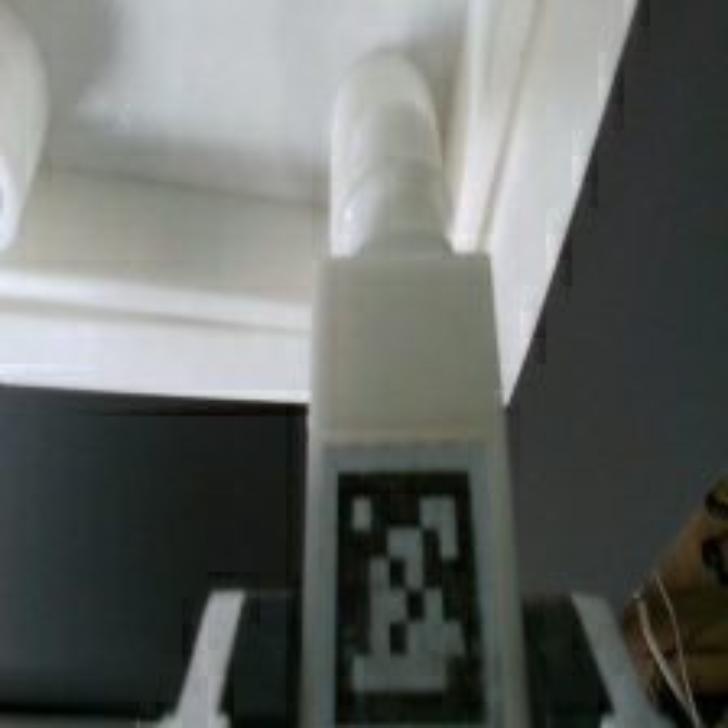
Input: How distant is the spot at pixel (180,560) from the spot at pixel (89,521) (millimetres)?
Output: 47 mm
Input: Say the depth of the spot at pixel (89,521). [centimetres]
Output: 26.0 cm
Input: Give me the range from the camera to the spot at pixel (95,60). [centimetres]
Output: 14.5 cm
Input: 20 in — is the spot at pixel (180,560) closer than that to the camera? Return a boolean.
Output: True
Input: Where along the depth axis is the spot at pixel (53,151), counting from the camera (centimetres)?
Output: 15.8 cm
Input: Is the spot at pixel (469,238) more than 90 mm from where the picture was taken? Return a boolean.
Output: True
